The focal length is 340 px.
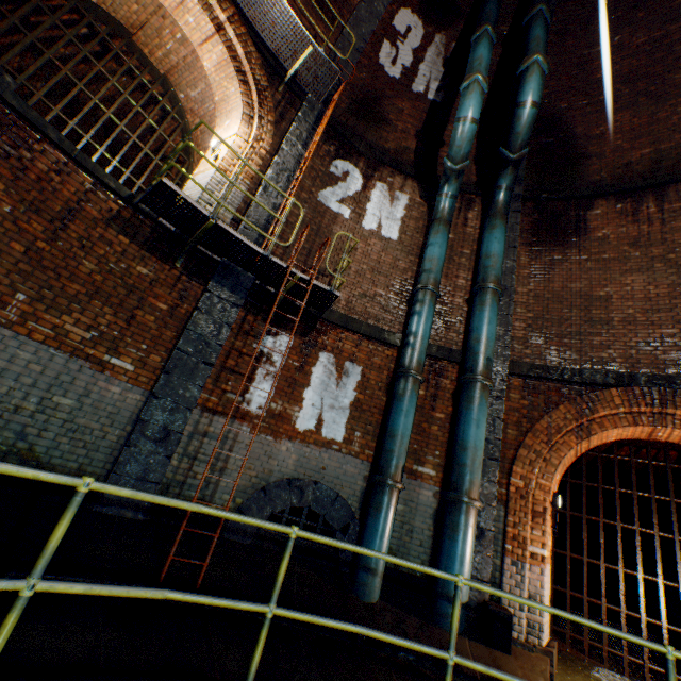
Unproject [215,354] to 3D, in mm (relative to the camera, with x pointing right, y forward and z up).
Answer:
(-2134, 5812, -245)

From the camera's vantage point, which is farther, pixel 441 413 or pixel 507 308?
pixel 507 308

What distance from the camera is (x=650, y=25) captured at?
28.2ft

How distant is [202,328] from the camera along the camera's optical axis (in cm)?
577

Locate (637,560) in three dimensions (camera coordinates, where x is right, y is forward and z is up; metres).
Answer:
(6.07, 6.95, -4.48)

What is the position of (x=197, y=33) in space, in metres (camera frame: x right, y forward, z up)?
(-2.92, 6.95, 6.27)

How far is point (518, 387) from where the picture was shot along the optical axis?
269 inches

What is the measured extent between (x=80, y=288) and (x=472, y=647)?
292 inches

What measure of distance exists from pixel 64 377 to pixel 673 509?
11322 mm

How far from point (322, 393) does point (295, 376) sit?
25.0 inches

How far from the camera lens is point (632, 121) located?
8.64 metres

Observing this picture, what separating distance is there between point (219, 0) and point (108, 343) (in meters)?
7.01

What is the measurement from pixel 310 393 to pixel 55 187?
4939mm

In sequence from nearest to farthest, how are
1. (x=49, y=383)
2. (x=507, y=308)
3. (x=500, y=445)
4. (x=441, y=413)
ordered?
1. (x=49, y=383)
2. (x=500, y=445)
3. (x=441, y=413)
4. (x=507, y=308)

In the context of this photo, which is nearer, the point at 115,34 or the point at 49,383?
the point at 49,383

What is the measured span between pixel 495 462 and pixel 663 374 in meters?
3.37

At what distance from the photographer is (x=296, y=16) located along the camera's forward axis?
6.89 meters

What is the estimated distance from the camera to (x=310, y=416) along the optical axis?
21.1ft

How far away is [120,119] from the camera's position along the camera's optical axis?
10.2 m

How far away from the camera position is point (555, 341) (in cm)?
708

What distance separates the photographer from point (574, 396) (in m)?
6.49

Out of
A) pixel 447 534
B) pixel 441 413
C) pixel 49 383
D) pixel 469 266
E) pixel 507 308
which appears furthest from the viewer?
pixel 469 266

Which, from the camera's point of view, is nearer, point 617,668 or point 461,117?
point 461,117
